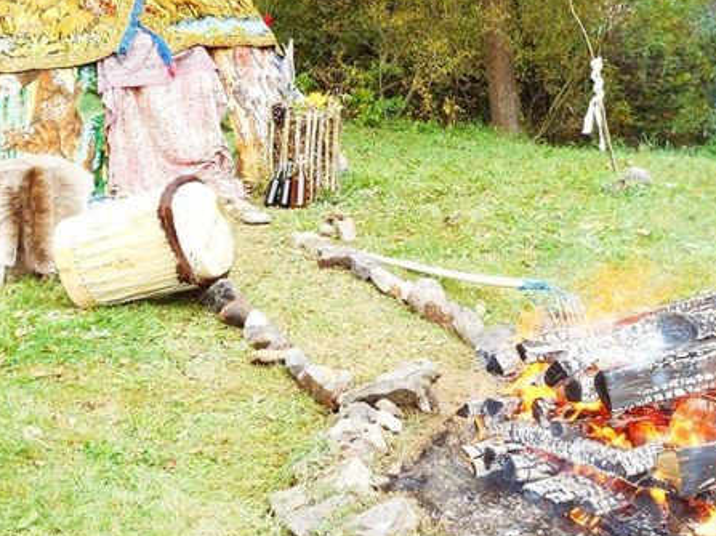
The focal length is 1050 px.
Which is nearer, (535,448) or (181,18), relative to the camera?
(535,448)

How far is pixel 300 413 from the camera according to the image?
502 centimetres

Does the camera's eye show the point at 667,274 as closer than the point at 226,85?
Yes

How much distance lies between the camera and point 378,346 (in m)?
5.96

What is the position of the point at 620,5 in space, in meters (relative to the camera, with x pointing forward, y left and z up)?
(14.22, -3.59, 3.59)

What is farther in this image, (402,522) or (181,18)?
(181,18)

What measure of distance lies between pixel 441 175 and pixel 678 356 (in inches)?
279

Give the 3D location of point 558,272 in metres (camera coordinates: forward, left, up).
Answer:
(7.31, -1.40, -0.03)

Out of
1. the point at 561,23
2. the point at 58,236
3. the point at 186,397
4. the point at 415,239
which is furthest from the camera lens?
the point at 561,23

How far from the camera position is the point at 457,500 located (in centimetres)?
410

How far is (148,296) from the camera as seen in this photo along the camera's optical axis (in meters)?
6.70

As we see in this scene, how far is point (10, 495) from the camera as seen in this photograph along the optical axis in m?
4.21

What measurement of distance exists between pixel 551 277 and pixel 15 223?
366 centimetres

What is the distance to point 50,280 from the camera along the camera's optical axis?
7144 mm

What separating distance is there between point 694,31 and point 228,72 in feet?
26.9

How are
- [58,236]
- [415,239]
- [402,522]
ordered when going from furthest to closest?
[415,239] > [58,236] > [402,522]

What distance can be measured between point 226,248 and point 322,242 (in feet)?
4.79

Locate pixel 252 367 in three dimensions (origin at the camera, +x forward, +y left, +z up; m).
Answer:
(5.67, 0.57, -0.53)

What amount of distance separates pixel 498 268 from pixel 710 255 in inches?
64.0

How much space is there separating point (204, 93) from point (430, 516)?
23.7 feet

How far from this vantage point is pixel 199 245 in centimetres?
653

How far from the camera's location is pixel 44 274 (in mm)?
7200

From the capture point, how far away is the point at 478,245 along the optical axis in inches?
319
